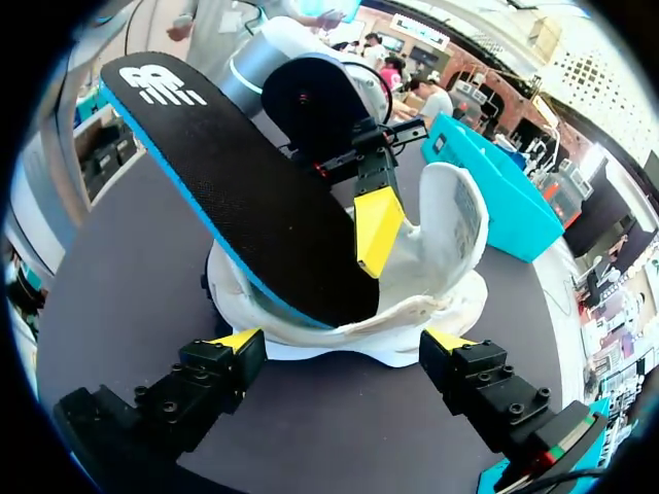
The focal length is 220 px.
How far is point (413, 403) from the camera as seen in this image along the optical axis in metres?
0.174

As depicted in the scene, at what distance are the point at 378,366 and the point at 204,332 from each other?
6.72 inches

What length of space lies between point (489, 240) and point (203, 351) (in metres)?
0.471

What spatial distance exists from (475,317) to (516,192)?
238 millimetres

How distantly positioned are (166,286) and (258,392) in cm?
14.3

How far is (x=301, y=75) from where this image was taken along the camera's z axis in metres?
0.108

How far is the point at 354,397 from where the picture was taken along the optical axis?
0.551 feet

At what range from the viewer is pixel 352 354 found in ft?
0.636

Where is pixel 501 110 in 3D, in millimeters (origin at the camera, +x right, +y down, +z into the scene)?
(4835, -4361, 4201)

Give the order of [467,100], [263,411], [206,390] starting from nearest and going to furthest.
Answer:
[206,390], [263,411], [467,100]

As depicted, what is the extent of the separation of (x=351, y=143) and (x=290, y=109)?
5.2 cm

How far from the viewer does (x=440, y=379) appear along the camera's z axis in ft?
0.275

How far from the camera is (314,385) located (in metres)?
0.166

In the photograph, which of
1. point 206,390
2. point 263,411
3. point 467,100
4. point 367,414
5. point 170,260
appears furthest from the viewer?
point 467,100

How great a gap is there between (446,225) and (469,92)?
556.4cm

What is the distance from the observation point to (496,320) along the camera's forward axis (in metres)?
0.271

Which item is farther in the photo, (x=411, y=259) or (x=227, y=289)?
(x=411, y=259)

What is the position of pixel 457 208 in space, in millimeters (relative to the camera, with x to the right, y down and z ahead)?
(70, -28, 119)

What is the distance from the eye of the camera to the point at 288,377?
0.539ft

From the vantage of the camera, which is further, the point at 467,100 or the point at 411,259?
the point at 467,100

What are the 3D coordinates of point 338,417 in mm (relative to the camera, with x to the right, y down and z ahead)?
(-5, 146, 153)

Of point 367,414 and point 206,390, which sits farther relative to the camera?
point 367,414

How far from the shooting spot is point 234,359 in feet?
0.236
